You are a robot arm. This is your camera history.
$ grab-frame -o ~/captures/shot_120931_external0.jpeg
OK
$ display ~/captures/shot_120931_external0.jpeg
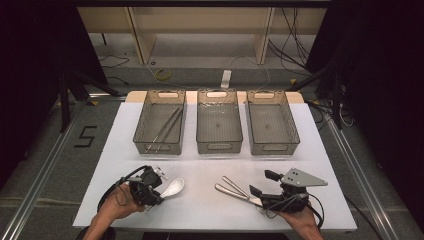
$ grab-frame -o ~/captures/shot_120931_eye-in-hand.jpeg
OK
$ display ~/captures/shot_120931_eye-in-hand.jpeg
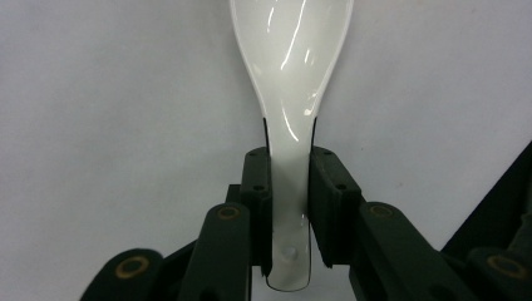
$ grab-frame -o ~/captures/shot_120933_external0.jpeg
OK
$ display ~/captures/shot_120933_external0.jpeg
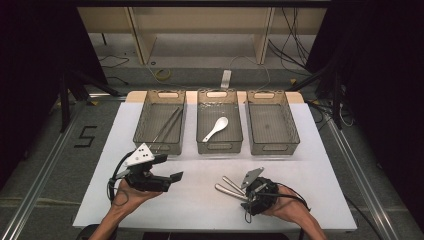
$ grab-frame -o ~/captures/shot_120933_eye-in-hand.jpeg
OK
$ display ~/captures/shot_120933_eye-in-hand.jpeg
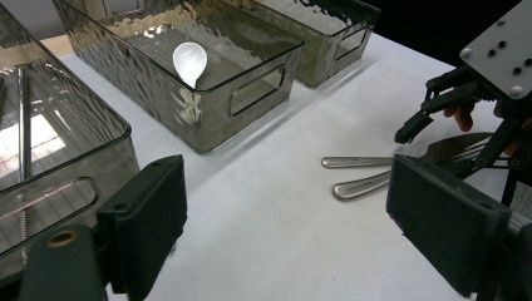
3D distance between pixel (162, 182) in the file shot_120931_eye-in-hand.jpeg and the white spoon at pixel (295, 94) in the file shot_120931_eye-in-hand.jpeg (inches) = 2.6
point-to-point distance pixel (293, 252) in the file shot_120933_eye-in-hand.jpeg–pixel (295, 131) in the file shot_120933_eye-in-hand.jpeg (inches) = 5.6
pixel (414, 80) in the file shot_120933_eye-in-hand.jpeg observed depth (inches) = 17.1
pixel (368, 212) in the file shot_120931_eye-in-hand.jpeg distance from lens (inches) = 2.7
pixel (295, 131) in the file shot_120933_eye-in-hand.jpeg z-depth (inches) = 12.3
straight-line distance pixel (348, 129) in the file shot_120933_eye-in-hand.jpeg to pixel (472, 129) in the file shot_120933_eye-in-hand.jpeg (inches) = 7.2
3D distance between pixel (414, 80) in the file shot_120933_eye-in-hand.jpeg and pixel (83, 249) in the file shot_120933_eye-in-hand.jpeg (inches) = 19.2
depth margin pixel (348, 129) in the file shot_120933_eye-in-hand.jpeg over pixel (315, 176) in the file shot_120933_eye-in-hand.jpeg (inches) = 2.2
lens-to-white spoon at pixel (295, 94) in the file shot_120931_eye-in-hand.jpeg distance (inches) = 3.5
